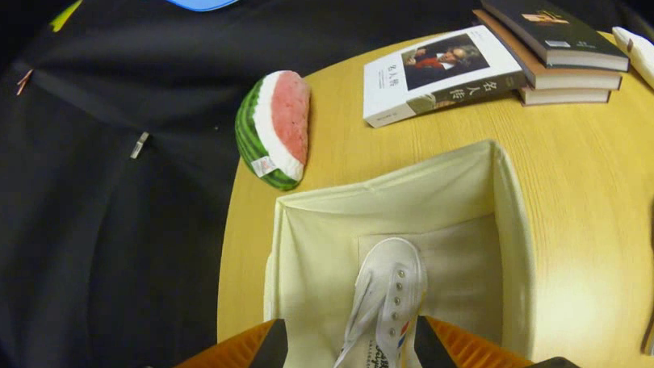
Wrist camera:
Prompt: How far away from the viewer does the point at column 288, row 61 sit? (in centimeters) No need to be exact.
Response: ~68 cm

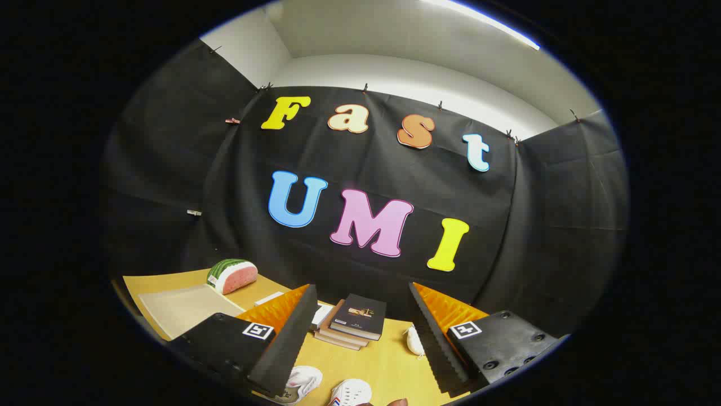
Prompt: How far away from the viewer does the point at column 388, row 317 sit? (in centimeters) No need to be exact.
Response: ~81 cm

